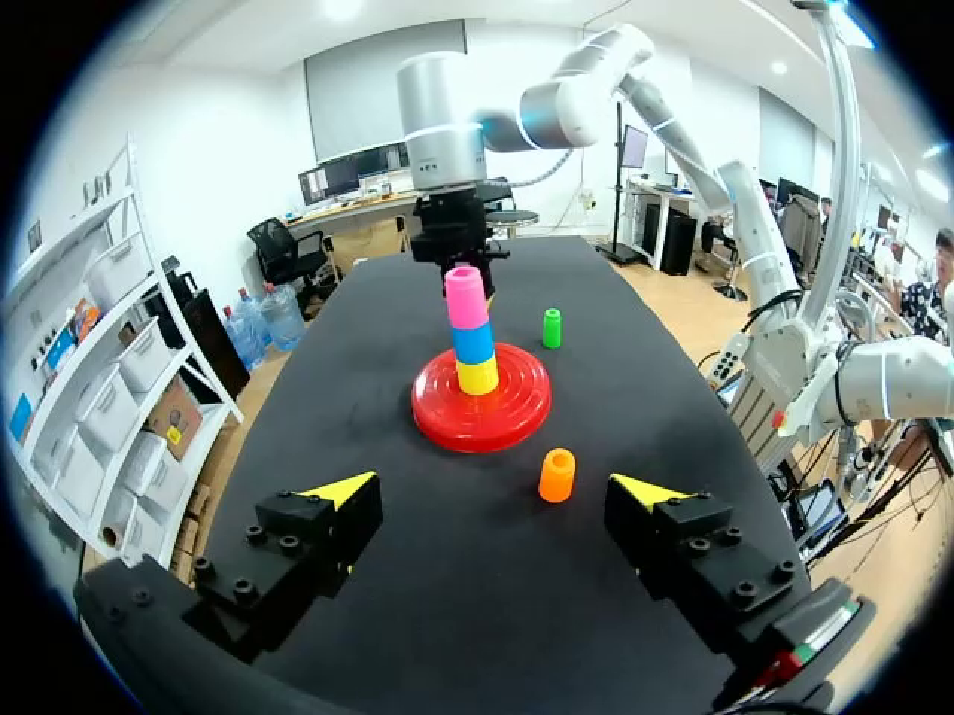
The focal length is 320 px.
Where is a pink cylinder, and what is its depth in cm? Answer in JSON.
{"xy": [468, 313], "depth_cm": 30.5}
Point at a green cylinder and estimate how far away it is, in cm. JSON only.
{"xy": [552, 316], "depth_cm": 44.1}
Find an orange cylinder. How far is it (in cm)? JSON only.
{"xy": [558, 472], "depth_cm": 25.0}
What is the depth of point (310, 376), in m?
0.458
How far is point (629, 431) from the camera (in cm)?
33.4
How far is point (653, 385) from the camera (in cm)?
38.7
